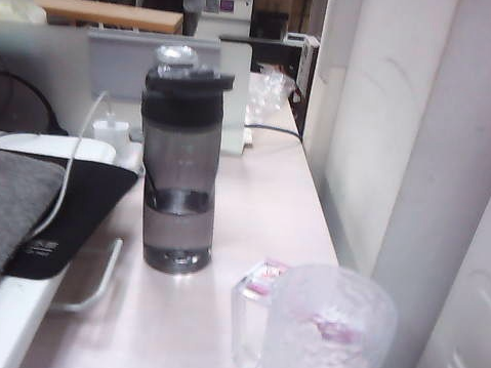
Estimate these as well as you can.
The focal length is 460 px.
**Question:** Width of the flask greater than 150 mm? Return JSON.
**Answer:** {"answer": false}

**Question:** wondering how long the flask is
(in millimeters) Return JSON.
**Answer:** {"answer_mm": 205}

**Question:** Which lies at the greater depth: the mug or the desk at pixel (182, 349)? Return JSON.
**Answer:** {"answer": "desk"}

